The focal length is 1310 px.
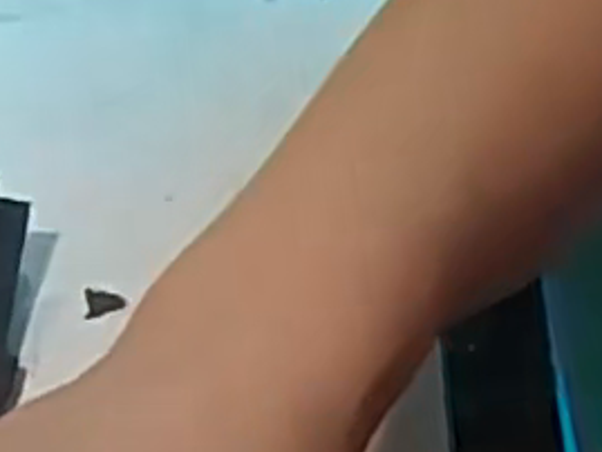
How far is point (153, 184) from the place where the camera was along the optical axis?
36.3 centimetres

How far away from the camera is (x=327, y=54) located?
1.353 feet

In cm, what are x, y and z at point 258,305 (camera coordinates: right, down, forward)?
(-0.8, 1.4, 23.3)

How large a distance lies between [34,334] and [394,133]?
0.116 meters

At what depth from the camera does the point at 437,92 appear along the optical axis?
10.92 inches

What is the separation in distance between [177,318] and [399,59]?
8.8 cm

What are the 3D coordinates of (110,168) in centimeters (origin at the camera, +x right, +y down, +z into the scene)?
(-5.3, -1.6, 36.4)

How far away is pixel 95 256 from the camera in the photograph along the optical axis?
0.347 m

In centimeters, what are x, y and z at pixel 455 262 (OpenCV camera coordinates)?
(2.9, 0.7, 25.8)

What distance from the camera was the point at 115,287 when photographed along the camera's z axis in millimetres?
341

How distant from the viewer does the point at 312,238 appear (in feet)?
0.802

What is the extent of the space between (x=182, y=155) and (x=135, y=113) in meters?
0.021

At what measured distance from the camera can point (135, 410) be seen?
21.5 cm

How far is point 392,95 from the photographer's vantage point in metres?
0.279

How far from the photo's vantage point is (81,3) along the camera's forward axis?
0.420m
